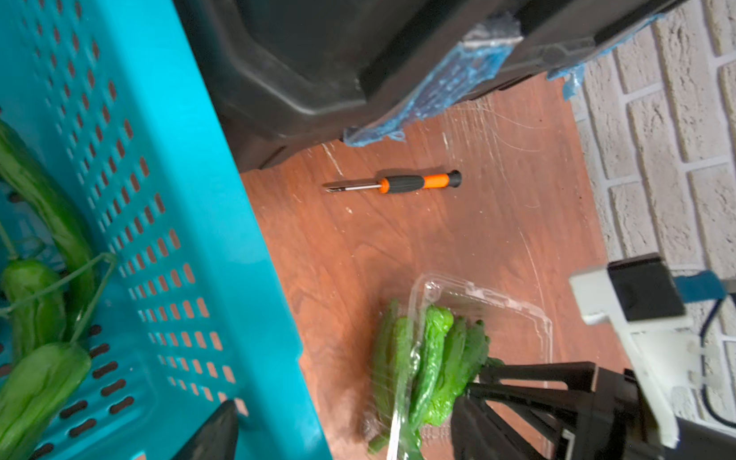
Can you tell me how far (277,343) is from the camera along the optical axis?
85 mm

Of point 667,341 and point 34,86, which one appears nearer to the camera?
point 34,86

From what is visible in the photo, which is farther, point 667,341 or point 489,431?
point 667,341

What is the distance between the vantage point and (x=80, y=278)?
0.401 ft

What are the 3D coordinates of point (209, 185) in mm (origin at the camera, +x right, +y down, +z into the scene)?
(-42, -11, 76)

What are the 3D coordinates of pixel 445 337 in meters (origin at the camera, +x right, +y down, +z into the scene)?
(0.065, 0.085, 0.254)

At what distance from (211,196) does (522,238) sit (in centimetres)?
37.4

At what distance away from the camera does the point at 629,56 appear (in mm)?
475

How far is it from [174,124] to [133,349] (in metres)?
0.124

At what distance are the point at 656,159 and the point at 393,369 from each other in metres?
0.539

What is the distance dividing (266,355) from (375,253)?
0.159 m

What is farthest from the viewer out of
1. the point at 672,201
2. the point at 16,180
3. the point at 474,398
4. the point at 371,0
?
the point at 672,201

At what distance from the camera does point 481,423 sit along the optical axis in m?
0.079

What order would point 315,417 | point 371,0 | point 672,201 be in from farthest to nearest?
point 672,201
point 315,417
point 371,0

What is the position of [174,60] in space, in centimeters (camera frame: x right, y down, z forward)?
(-4.9, -4.0, 7.3)

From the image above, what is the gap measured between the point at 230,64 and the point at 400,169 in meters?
0.197

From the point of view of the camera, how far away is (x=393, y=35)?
0.078 m

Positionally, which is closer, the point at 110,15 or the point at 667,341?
the point at 110,15

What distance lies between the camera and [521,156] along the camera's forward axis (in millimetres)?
392

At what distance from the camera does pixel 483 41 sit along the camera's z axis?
0.094m

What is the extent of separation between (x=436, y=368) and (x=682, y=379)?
135mm

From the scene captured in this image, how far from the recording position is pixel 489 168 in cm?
34.5

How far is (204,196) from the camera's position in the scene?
0.075m
